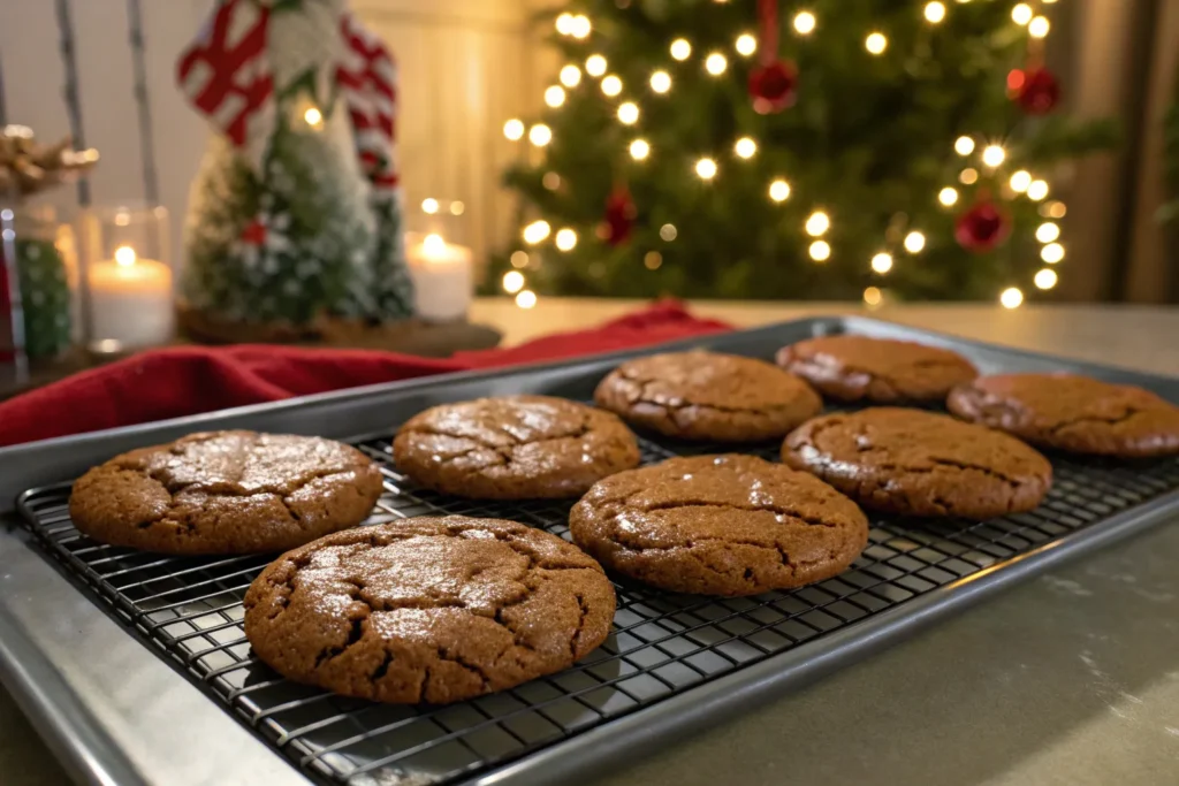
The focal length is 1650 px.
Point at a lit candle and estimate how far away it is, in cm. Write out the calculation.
Position in the image: (131, 300)
Opposite edges: (119, 246), (141, 345)
Span in pixels = √((141 - 119)² + (345 - 246)²) = 101 px
Physical span ≈ 7.0 cm
Depth = focal length · physical span / span in pixels = 1650 · 7.0 / 101 = 114.4 cm
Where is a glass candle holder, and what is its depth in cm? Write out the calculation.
Position in the image: (127, 279)
Opposite edges: (127, 206), (128, 350)
Span in pixels = √((128 - 127)² + (350 - 206)²) = 144 px
Physical span ≈ 10.0 cm
Depth = focal length · physical span / span in pixels = 1650 · 10.0 / 144 = 114.6 cm
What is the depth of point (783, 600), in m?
0.775
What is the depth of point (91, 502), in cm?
79.6
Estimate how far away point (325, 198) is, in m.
1.126
